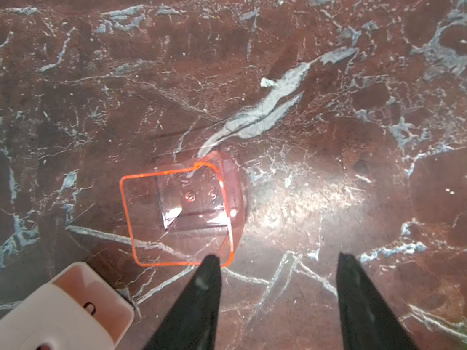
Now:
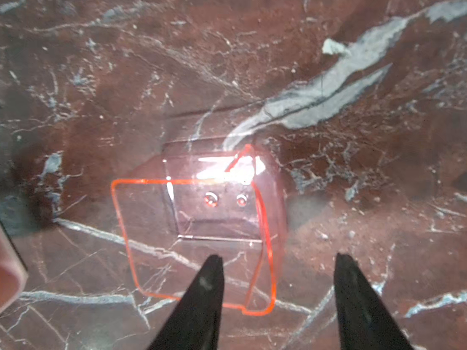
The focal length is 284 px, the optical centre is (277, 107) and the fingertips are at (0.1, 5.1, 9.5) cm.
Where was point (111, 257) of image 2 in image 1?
[111, 255]
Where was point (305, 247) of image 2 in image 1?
[260, 227]
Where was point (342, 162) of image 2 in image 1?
[280, 159]
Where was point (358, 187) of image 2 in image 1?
[292, 177]
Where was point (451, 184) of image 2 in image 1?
[352, 168]
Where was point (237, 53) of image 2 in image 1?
[206, 89]
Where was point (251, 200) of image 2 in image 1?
[219, 194]
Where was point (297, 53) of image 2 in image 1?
[245, 87]
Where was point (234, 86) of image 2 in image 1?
[204, 112]
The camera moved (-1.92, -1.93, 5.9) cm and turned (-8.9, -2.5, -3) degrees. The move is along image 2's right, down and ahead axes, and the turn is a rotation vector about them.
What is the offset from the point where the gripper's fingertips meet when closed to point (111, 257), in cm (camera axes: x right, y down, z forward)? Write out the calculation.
Same point in image 1: (111, 255)
Lens distortion: small
Corrected for the turn = (111, 255) rotated by (8.9, 2.5, 3) degrees = (131, 192)
Shift in y = 192 - 257 = -65 px
Pixels from centre = 192 - 107 = 85 px
Depth = (focal length * move down - pixels from centre * move ahead) / shift = (284 * (-1.93) - 85 * 5.9) / (-65) = (-548.12 - 501.5) / (-65) = -1049.62 / (-65) = 16.1 cm
Right of the camera ≈ -9.4 cm
Down from the camera ≈ 8.0 cm
From the fingertips = (right, down, depth) - fingertips = (-9.4, 8.0, 16.1) - (0.1, 5.1, 9.5) = (-9.5, 2.9, 6.6) cm
Between the fingers? no
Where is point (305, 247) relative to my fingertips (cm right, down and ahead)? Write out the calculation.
Same point in image 1: (260, 227)
Lens distortion: small
Corrected for the turn = (260, 227) rotated by (8.9, 2.5, 3) degrees = (268, 177)
Shift in y = 177 - 247 = -70 px
Pixels from centre = 177 - 107 = 70 px
Depth = (focal length * move down - pixels from centre * move ahead) / shift = (284 * (-1.93) - 70 * 5.9) / (-70) = (-548.12 - 413) / (-70) = -961.12 / (-70) = 13.7 cm
Right of the camera ≈ 1.4 cm
Down from the camera ≈ 6.3 cm
From the fingertips = (right, down, depth) - fingertips = (1.4, 6.3, 13.7) - (0.1, 5.1, 9.5) = (1.3, 1.2, 4.2) cm
Between the fingers? no
